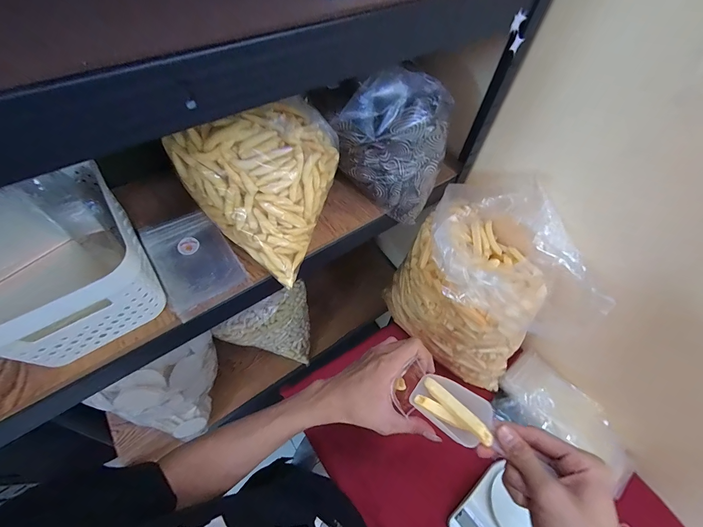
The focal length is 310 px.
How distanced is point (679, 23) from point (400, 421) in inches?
20.74

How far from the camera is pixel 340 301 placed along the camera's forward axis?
1014 mm

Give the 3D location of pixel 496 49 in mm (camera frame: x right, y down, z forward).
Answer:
(236, -348, 497)

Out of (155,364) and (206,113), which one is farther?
(155,364)

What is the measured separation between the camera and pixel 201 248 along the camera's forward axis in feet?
1.529

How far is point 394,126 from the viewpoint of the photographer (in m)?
0.432

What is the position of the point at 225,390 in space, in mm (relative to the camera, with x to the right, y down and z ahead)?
(-349, 352, 847)

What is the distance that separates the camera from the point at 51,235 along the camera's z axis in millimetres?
337

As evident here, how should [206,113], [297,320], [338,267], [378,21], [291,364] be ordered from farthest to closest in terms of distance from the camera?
[338,267] > [291,364] > [297,320] > [378,21] > [206,113]

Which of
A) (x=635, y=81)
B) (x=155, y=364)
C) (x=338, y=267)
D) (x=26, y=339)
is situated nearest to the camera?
(x=26, y=339)

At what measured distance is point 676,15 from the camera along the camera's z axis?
1.046 ft

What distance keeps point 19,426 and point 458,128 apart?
0.781m

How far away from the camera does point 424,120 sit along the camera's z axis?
0.436 m

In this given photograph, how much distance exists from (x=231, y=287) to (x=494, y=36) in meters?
0.560

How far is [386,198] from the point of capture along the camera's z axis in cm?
50.3

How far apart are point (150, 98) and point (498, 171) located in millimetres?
519

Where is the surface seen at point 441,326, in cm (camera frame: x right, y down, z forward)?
(15.7, 10.9, 53.2)

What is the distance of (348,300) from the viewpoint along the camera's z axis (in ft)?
3.338

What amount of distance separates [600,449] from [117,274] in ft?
2.682

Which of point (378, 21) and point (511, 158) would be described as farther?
point (511, 158)

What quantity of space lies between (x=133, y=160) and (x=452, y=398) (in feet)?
1.949

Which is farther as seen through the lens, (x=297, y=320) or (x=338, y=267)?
(x=338, y=267)

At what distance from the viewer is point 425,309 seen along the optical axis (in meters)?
0.560
